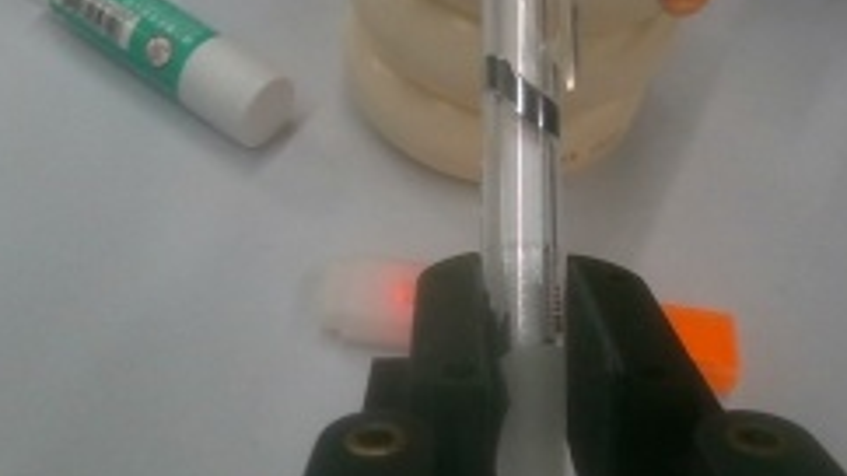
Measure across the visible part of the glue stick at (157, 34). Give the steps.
Real size ≈ 2.3 cm
Opposite edges: (134, 69), (175, 8)
Size in pixels = √((175 − 134)² + (69 − 8)²) = 73 px
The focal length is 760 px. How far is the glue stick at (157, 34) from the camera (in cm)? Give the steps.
Depth = focal length × real size / size in pixels = 760 × 2.3 / 73 = 23.9 cm
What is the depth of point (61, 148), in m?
0.234
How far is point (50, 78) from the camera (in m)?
0.246
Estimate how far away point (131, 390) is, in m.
0.200
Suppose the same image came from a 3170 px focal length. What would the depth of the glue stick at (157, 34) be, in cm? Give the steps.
Depth = focal length × real size / size in pixels = 3170 × 2.3 / 73 = 99.9 cm
